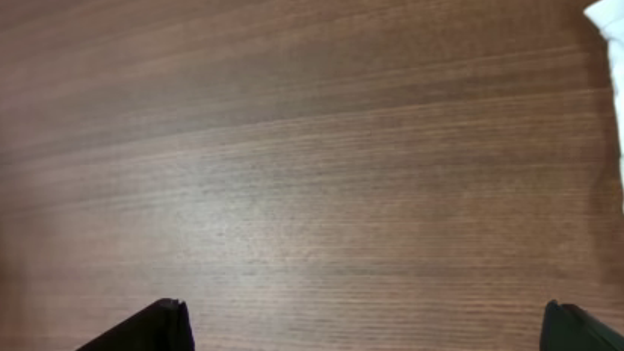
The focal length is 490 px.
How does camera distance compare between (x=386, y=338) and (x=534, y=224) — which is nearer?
(x=534, y=224)

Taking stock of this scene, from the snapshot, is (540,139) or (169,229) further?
(169,229)

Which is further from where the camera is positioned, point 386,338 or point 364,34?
point 364,34

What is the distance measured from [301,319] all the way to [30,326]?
229 millimetres

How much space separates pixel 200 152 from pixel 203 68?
0.063 meters

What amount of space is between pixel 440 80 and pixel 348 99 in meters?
0.059

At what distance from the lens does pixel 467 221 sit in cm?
26.2

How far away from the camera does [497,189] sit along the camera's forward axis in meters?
0.258

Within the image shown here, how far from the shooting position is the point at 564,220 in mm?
240

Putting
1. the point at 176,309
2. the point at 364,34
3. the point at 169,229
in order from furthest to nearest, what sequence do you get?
the point at 169,229 > the point at 364,34 > the point at 176,309

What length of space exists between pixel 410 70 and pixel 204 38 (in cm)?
16.5

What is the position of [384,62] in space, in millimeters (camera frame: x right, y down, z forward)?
(46, -71, 301)

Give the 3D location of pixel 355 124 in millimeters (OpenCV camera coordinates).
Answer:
(28, -32, 303)

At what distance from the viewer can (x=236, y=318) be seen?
1.043 ft

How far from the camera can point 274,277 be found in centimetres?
31.1

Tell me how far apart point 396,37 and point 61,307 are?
1.025ft

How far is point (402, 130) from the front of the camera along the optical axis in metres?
0.288

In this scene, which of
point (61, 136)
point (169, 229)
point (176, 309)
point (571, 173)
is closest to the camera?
point (176, 309)

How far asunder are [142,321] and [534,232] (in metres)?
0.216

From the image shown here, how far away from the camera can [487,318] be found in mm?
250

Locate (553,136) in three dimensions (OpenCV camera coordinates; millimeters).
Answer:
(129, -20, 248)

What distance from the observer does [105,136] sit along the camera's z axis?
401 mm

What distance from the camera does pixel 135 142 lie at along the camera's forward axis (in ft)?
1.262
